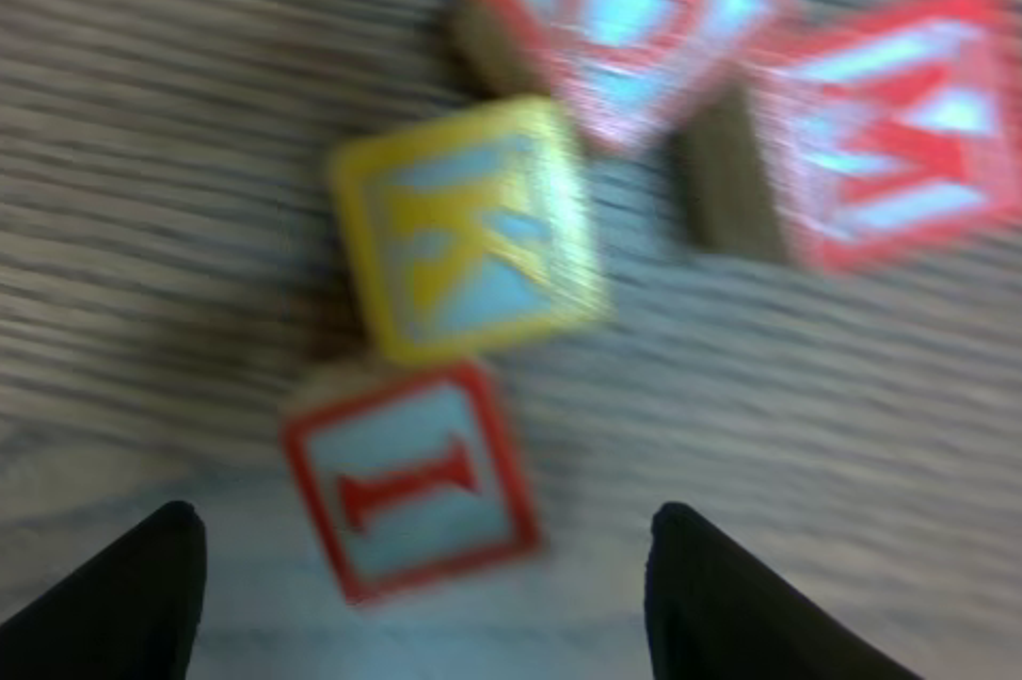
Hey, how wide's the red-and-white block at (x=402, y=448)? Give it in cm. Tell me briefly.
The real width of the red-and-white block at (x=402, y=448) is roughly 3.0 cm.
Tell me the distance from the viewpoint to the red-and-white block at (x=402, y=448). Give it in cm. Tell me briefly.
The red-and-white block at (x=402, y=448) has a depth from the camera of 9.4 cm.
